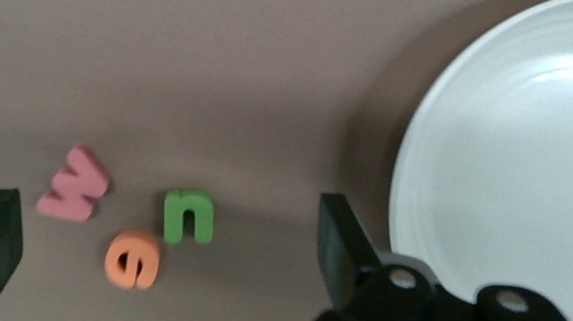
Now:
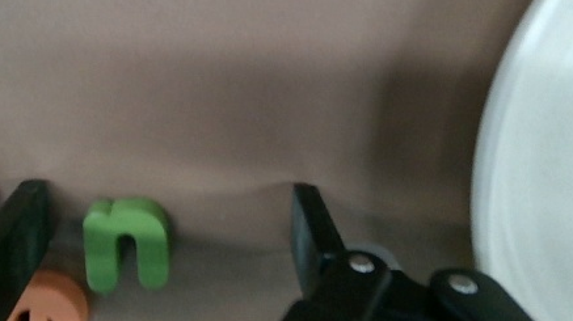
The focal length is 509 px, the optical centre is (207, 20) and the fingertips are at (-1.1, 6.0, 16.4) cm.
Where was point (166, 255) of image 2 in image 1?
[212, 223]
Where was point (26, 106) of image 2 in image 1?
[134, 129]
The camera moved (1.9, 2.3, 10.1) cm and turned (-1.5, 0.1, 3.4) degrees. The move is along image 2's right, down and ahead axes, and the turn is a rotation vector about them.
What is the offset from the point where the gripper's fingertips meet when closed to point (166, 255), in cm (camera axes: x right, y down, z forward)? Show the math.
Same point in image 1: (212, 223)
Lens distortion: small
Without the rotation = (212, 223) rotated by (1.5, -0.1, -3.4) degrees = (223, 207)
Shift in x = 223 − 166 = 57 px
Pixels from centre = 223 − 207 = 16 px
Depth = (focal length × move right − pixels from centre × move ahead) ÷ shift = (509 × 1.9 − 16 × 10.1) ÷ 57 = (967.1 − 161.6) ÷ 57 = 805.5 ÷ 57 = 14.1 cm
Right of the camera = (x − centre x) × depth ÷ focal length = (166 − 207) × 14.1 ÷ 509 = -1.1 cm
Down from the camera = (y − centre y) × depth ÷ focal length = (255 − 20) × 14.1 ÷ 509 = 6.5 cm
Offset = (right, down, depth) − fingertips = (-1.1, 6.5, 14.1) − (-1.1, 6.0, 16.4) = (0.0, 0.5, -2.3) cm
Is that point where the fingertips would close? yes
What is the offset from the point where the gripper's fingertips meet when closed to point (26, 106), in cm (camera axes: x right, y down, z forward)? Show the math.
Same point in image 1: (134, 129)
Lens distortion: small
Without the rotation = (134, 129) rotated by (1.5, -0.1, -3.4) degrees = (140, 119)
Shift in x = 140 − 26 = 114 px
Pixels from centre = 140 − 207 = -67 px
Depth = (focal length × move right − pixels from centre × move ahead) ÷ shift = (509 × 1.9 − (-67) × 10.1) ÷ 114 = (967.1 − (-676.7)) ÷ 114 = 1643.8 ÷ 114 = 14.4 cm
Right of the camera = (x − centre x) × depth ÷ focal length = (26 − 207) × 14.4 ÷ 509 = -5.1 cm
Down from the camera = (y − centre y) × depth ÷ focal length = (106 − 20) × 14.4 ÷ 509 = 2.4 cm
Offset = (right, down, depth) − fingertips = (-5.1, 2.4, 14.4) − (-1.1, 6.0, 16.4) = (-4.0, -3.6, -2.0) cm
Is that point where the fingertips would close? no
